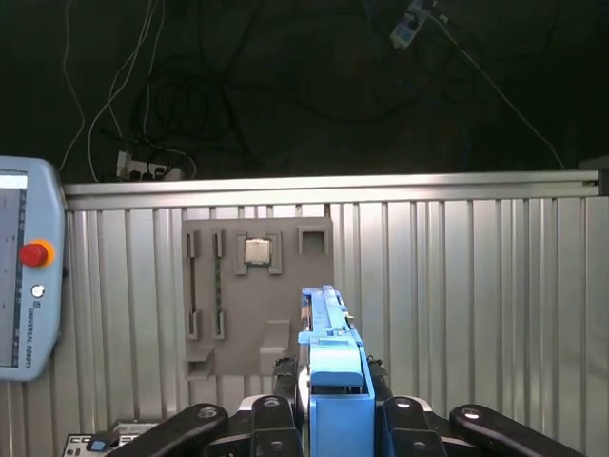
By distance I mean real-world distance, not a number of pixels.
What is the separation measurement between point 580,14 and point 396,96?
2.329ft

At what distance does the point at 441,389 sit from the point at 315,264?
0.827 feet

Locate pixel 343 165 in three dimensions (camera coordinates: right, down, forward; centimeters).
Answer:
(13.6, -23.9, 132.5)

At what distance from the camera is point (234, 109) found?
1.328 meters

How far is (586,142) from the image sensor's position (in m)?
1.322

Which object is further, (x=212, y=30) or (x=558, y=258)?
(x=212, y=30)

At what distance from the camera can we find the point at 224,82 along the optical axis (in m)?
1.324

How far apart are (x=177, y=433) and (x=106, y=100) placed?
1.543m

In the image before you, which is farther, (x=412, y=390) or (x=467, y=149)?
(x=467, y=149)

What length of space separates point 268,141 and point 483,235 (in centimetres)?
95.0

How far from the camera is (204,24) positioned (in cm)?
131.4

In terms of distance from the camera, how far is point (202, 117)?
1.338m

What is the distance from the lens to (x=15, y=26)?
1371mm

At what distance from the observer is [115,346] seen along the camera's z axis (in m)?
0.525

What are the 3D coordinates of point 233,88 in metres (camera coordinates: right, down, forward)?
(-0.250, -0.512, 1.323)

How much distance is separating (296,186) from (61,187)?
0.314 metres

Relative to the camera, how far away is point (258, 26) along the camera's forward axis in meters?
1.299

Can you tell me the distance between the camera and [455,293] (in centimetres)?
52.2

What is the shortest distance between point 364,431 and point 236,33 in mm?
1435

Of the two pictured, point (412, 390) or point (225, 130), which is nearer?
point (412, 390)

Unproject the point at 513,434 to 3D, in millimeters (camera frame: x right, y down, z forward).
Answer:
(54, 52, 96)
